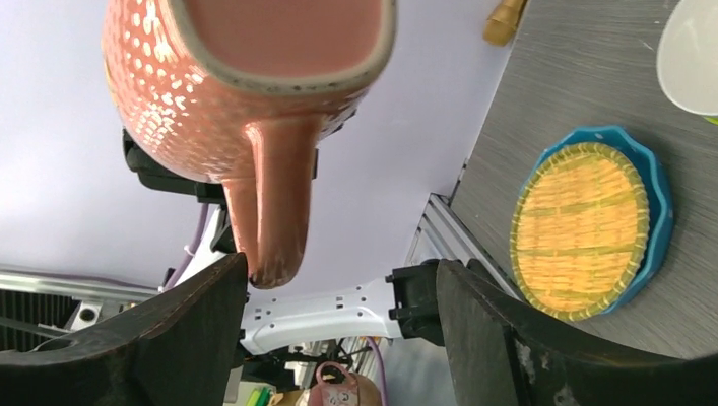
Quick one: depth of the surface at [288, 107]? (in cm) 9.3 centimeters
Guess how far the surface at [25, 242] is from the lens. (in cm) 73.5 centimeters
Given the surface at [271, 65] and the surface at [273, 265], return the one farther from the camera. the surface at [273, 265]
Less than 50 centimeters between the lens and the surface at [74, 289]? no
